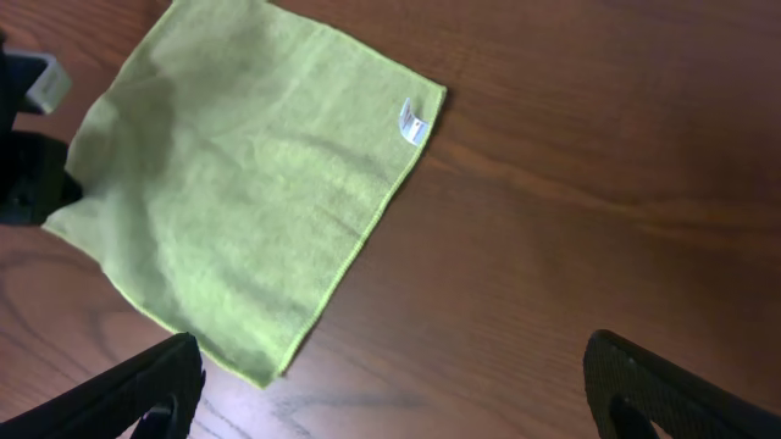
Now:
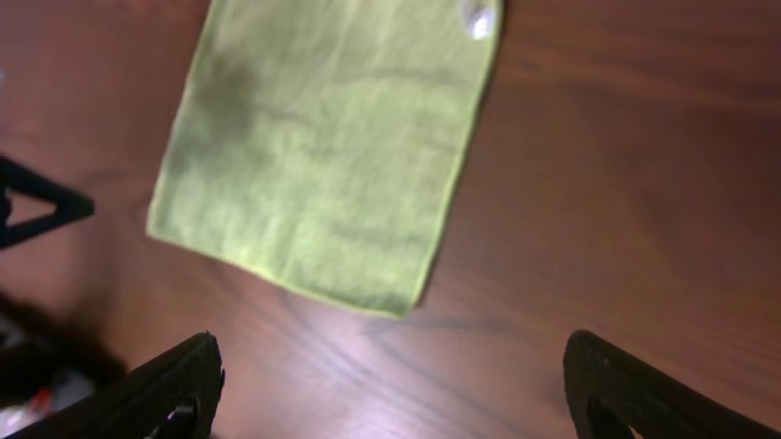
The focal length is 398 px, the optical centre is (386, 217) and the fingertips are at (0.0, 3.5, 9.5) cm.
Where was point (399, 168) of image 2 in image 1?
[302, 236]
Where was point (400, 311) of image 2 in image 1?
[266, 377]
